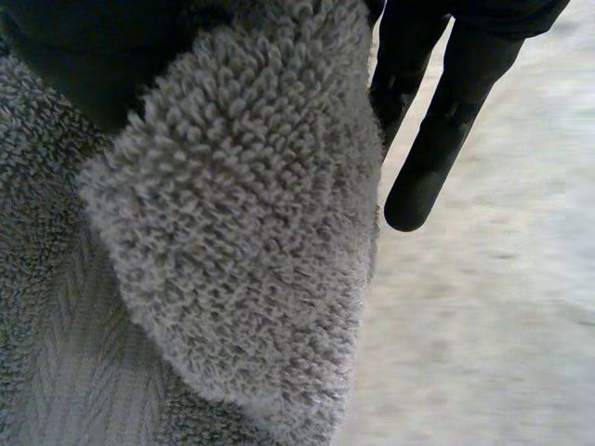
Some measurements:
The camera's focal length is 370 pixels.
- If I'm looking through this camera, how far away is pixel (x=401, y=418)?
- ~48.2 cm
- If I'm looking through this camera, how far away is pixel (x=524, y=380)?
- ~47.3 cm
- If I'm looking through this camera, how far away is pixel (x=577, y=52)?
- ~67.7 cm
